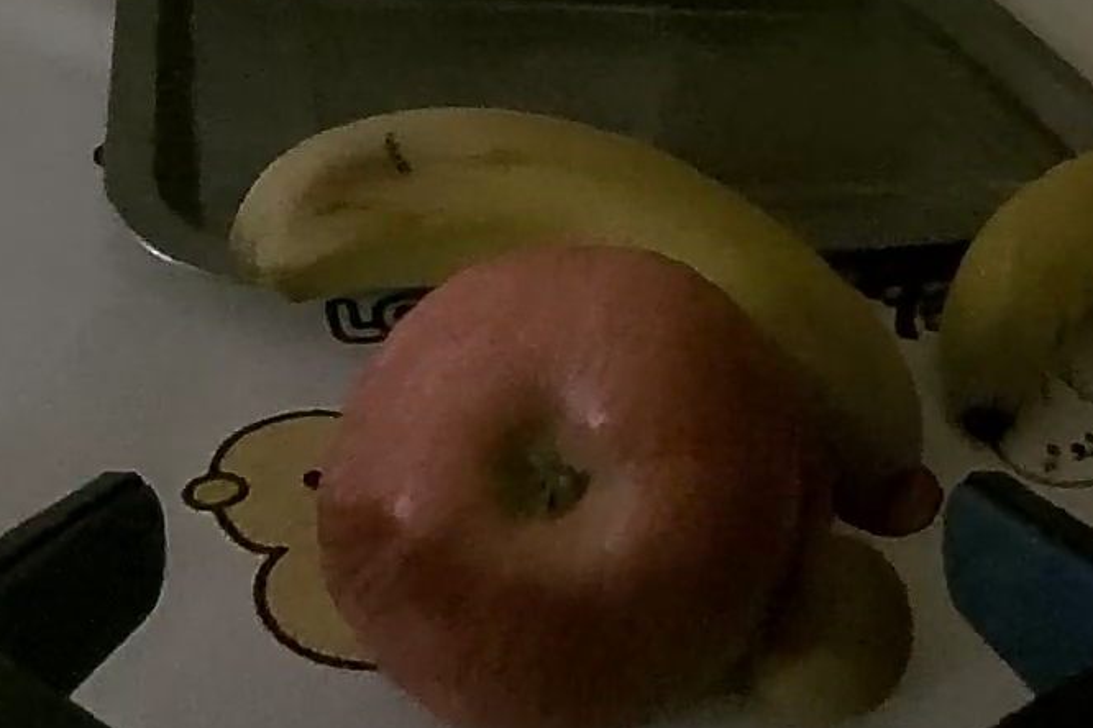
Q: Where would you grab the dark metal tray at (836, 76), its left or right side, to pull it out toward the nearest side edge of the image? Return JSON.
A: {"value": "right"}
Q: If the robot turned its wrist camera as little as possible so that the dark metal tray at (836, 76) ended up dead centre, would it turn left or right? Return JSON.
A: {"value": "right"}
